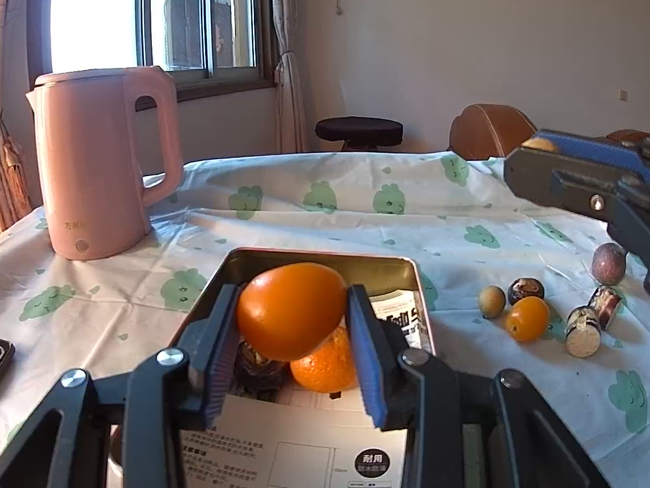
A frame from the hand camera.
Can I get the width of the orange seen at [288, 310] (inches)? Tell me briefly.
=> My estimate is 1.5 inches.
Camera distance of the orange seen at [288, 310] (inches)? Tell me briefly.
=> Close to 3.9 inches.
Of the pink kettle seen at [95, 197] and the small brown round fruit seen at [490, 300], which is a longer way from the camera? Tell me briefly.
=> The pink kettle.
